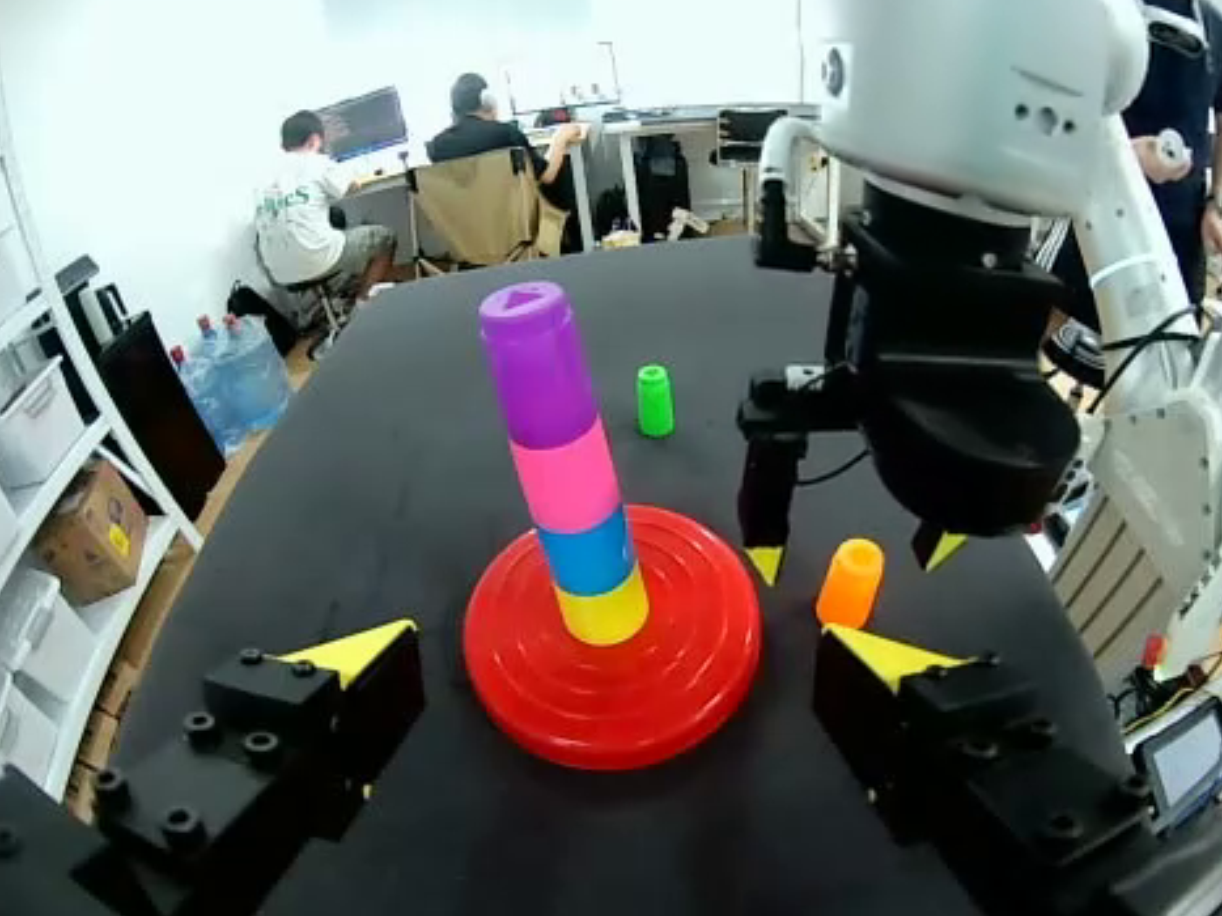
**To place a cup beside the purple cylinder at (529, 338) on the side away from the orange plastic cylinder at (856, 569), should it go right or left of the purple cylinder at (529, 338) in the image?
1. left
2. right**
1.

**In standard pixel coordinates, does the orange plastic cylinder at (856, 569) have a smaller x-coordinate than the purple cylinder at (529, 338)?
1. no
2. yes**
1.

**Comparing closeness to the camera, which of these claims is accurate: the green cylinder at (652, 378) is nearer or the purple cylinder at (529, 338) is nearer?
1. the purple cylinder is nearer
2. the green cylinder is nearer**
1.

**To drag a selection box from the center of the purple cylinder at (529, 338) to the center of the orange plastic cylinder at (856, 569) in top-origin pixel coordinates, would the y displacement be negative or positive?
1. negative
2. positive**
2.

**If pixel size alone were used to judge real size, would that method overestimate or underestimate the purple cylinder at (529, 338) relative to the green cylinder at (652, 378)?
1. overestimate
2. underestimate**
1.

